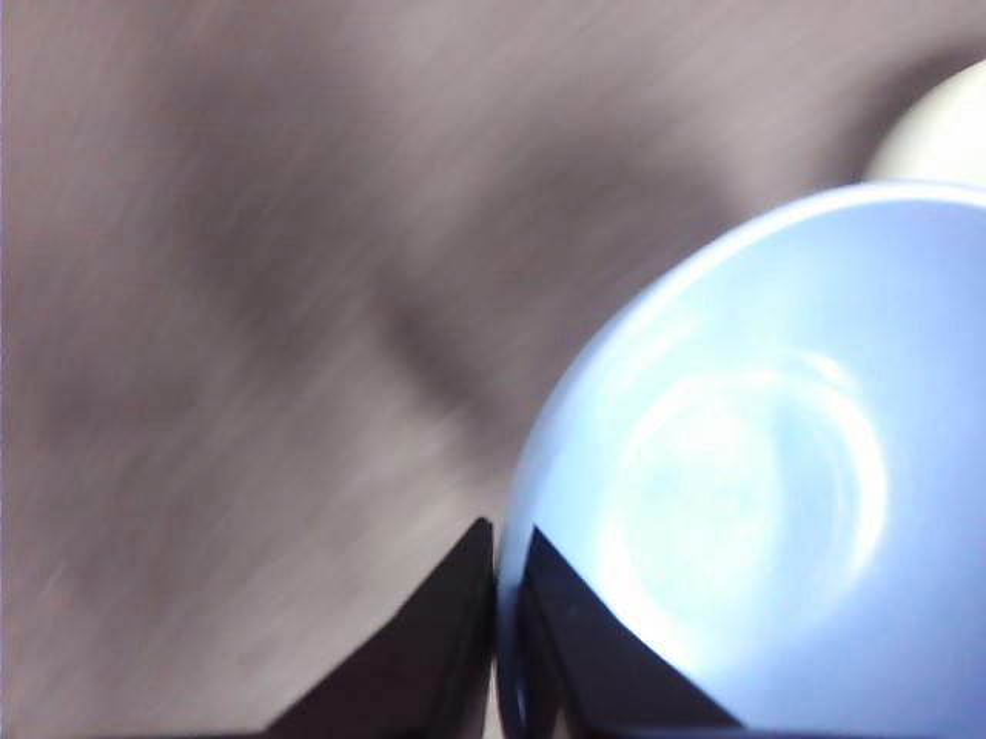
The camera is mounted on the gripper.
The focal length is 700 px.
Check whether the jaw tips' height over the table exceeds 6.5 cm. Yes.
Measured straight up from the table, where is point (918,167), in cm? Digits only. 1.6
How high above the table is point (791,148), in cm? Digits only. 0.0
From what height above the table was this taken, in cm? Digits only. 23.3
